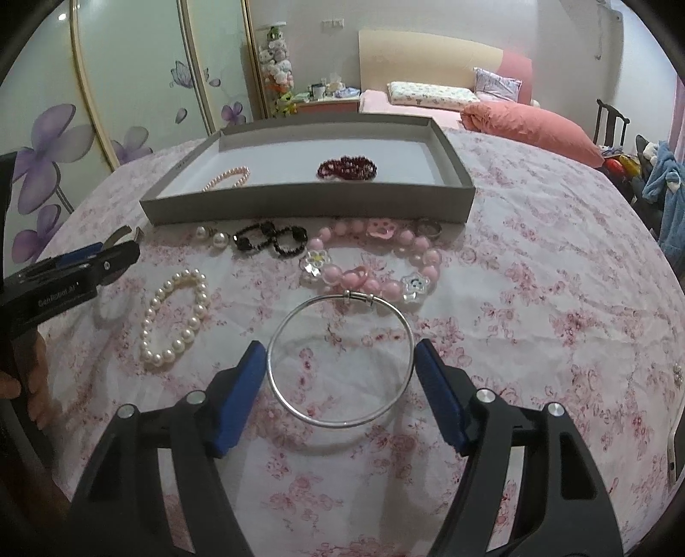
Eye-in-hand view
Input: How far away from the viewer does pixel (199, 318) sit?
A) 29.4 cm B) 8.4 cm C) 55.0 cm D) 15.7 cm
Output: D
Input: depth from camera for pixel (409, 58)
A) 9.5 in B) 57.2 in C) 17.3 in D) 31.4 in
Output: B
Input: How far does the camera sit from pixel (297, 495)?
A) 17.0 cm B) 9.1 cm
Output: B
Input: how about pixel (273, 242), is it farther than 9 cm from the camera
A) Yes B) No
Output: A
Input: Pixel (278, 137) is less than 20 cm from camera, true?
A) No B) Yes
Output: A
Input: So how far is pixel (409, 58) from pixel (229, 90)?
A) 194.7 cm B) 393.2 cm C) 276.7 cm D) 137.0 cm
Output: D
